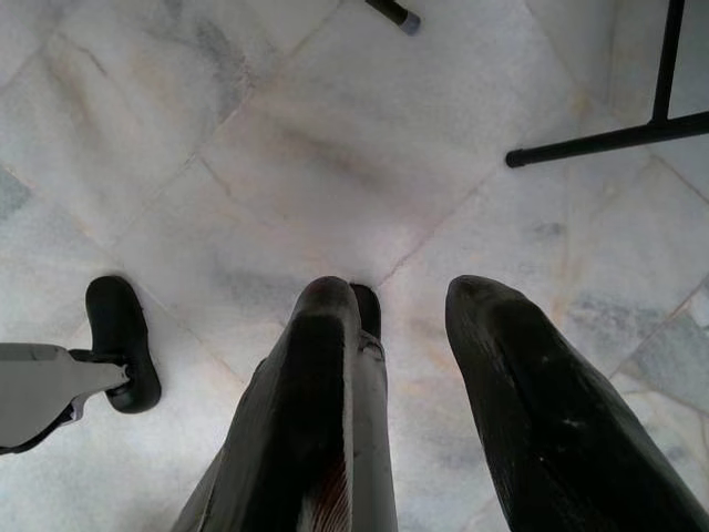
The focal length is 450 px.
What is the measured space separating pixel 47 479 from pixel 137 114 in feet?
1.788

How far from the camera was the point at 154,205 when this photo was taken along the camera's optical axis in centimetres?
64.5

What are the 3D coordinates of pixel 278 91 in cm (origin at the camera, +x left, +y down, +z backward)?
(11.0, -24.4, -64.2)

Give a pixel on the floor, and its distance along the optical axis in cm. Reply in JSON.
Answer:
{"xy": [331, 143], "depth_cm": 63.9}

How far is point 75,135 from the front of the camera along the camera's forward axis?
650 millimetres

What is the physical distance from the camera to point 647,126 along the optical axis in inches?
18.46

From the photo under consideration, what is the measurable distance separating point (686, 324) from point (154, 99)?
830 mm

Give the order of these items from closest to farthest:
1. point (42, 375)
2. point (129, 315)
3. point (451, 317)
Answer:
point (451, 317), point (42, 375), point (129, 315)

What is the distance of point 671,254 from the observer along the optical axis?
635mm

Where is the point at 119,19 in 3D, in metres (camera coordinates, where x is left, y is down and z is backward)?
(0.345, -0.354, -0.651)

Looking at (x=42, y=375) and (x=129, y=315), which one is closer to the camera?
(x=42, y=375)

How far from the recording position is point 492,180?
2.083 ft

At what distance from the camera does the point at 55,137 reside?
65.1 cm

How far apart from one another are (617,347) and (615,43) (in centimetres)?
43.3

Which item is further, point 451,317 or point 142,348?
point 142,348

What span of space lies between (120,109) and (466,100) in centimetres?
50.1

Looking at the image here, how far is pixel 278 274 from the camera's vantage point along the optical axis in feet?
2.099

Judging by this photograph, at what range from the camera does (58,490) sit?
0.648 meters
